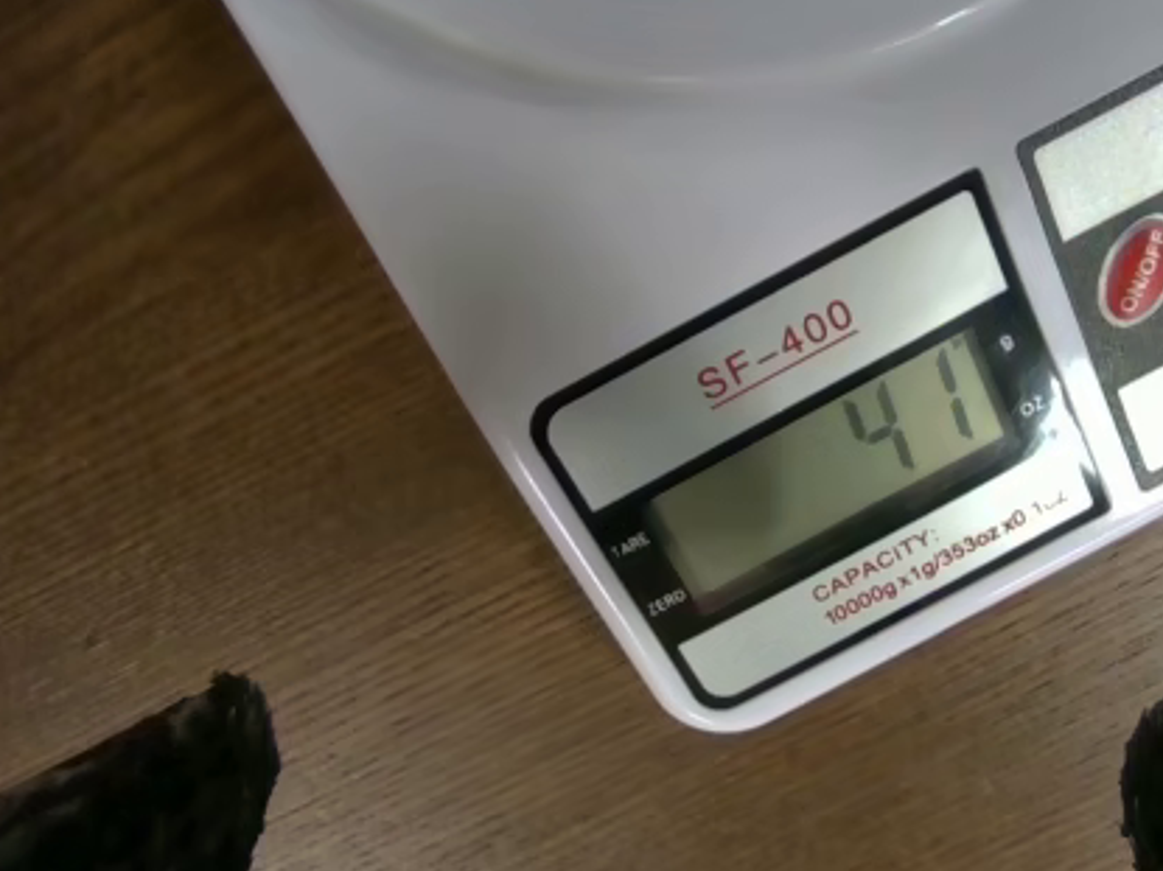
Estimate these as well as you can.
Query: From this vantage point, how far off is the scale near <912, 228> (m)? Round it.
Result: Approximately 0.12 m.
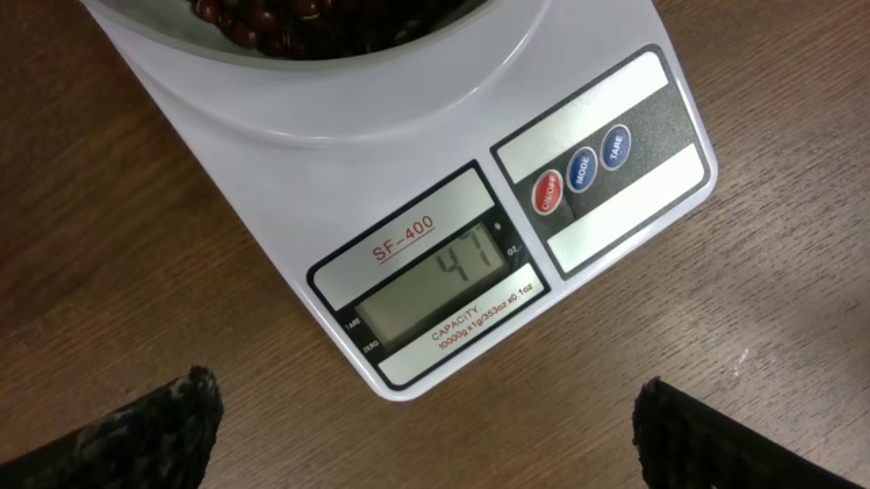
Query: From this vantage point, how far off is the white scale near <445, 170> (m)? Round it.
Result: Approximately 0.14 m.
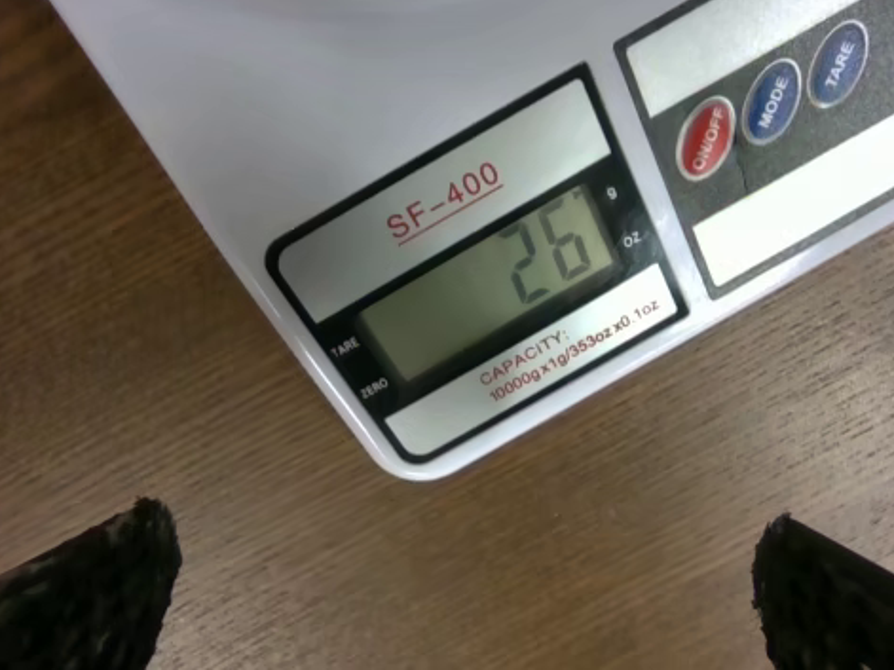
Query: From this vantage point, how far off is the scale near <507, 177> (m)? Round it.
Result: Approximately 0.11 m.
